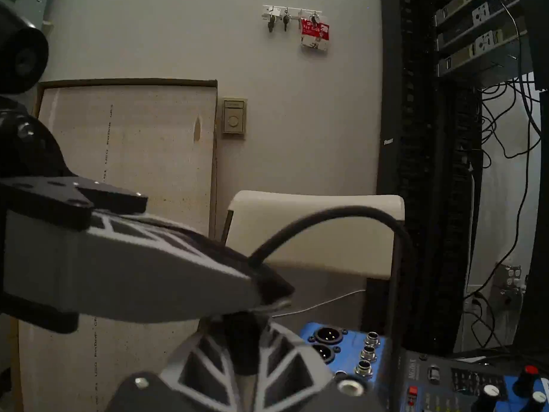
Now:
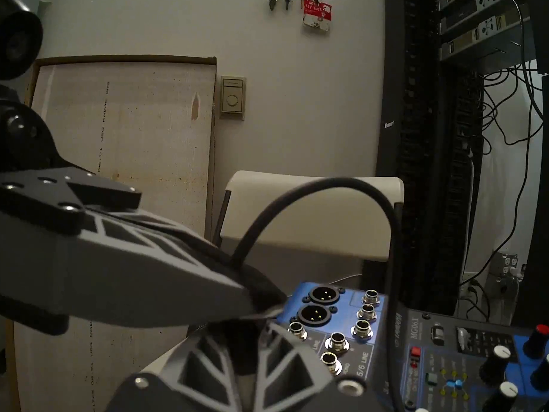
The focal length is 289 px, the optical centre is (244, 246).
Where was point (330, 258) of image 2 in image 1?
[333, 275]
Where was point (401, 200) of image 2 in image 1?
[401, 217]
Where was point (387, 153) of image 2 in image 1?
[387, 170]
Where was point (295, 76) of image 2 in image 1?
[295, 97]
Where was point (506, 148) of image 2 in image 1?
[506, 162]
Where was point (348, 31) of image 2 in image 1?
[346, 50]
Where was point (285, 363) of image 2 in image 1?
on the gripper
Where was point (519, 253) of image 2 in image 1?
[522, 264]
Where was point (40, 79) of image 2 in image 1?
[45, 102]
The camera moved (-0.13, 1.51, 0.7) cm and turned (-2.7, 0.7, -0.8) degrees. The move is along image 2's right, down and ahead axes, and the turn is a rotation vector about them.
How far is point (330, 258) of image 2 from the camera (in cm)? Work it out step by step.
Same point in image 1: (333, 275)
Lens distortion: small
Corrected for the turn = (333, 275) rotated by (2.7, -0.7, 0.8) degrees = (329, 262)
Parallax in y = 262 - 258 = 4 px, too small to triangulate
Depth ≈ 110.8 cm
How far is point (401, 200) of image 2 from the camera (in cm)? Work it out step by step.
Same point in image 1: (401, 217)
Lens distortion: too large to triangulate
Depth ≈ 65.7 cm
